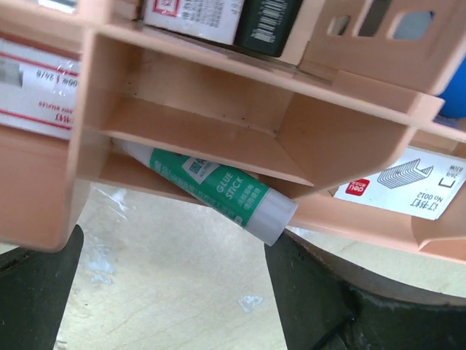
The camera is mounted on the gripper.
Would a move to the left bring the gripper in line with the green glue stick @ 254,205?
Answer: No.
